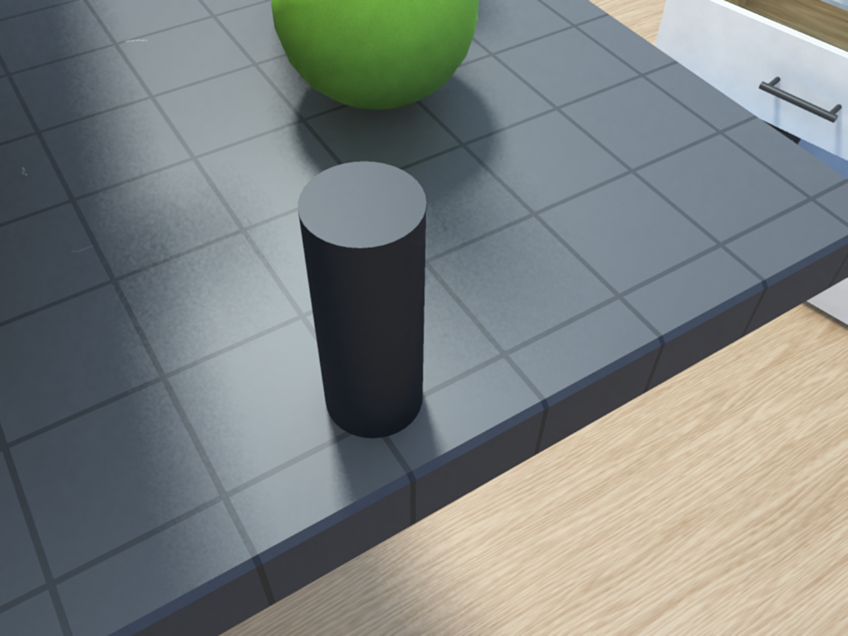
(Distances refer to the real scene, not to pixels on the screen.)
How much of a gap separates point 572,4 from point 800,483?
822mm

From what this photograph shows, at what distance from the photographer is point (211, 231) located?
0.278 metres

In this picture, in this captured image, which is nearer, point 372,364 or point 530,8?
point 372,364

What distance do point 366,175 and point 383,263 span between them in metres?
0.023

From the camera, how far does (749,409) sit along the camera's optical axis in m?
1.078

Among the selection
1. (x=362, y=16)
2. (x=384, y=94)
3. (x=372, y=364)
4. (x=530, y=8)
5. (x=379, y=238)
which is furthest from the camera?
(x=530, y=8)

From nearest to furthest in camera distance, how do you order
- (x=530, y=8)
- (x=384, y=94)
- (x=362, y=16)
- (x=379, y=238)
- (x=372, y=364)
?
(x=379, y=238) → (x=372, y=364) → (x=362, y=16) → (x=384, y=94) → (x=530, y=8)

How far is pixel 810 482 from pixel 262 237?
3.068 feet

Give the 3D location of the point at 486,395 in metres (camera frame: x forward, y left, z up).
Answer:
(0.236, -0.018, -0.022)

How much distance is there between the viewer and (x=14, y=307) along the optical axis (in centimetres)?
25.5

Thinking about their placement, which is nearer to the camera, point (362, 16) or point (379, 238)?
point (379, 238)

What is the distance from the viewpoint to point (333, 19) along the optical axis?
0.274 metres

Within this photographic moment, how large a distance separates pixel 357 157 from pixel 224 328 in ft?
0.298

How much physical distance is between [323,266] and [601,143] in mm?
171

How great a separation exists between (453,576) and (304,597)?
0.168m

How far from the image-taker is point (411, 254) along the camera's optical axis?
178 mm

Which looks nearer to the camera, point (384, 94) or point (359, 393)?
point (359, 393)

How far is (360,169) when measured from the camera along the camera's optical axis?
0.185 meters

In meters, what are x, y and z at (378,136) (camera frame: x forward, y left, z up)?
(0.313, 0.018, 0.070)

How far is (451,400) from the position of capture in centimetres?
23.5

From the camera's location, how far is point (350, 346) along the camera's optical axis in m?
0.195

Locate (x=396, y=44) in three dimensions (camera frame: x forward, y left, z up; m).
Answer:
(0.278, 0.010, 0.093)

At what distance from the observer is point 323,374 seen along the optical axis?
8.53 inches
